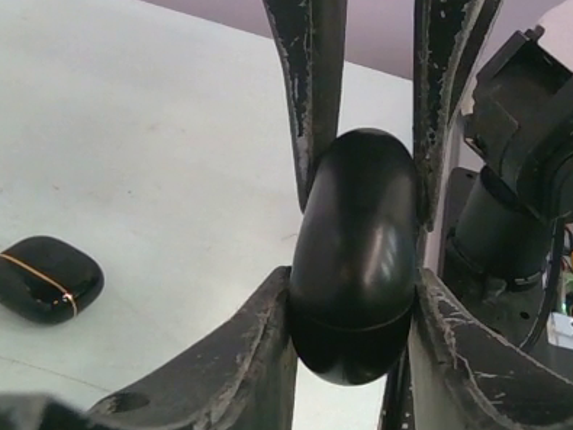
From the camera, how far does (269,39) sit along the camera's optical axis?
646 mm

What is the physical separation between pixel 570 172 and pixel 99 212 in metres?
0.28

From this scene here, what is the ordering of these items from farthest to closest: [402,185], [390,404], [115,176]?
[115,176] → [390,404] → [402,185]

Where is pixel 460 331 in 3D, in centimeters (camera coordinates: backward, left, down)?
(-10.0, -2.9, 1.9)

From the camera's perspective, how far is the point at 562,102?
0.994 feet

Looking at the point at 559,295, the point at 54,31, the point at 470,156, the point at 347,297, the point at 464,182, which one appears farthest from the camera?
the point at 54,31

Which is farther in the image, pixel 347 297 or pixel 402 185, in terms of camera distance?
pixel 402 185

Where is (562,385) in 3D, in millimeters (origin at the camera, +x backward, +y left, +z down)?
(-77, -36, 22)

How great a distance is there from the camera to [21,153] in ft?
1.44

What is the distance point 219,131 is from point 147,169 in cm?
7.6

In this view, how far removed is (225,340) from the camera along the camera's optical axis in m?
0.10

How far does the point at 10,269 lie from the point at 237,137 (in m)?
0.21

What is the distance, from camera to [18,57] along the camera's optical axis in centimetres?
53.6

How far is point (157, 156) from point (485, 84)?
0.24 meters

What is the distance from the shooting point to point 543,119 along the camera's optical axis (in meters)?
0.31

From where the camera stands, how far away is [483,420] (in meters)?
0.06

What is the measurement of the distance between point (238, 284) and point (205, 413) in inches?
12.19

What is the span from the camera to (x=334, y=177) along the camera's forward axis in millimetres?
134

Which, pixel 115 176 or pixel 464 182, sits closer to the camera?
pixel 115 176

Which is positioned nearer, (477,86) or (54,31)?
(477,86)

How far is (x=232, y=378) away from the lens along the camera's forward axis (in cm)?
8.5

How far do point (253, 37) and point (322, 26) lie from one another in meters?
0.52

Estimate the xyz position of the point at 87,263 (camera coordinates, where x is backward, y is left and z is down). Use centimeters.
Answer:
(-34.6, 10.4, 2.6)
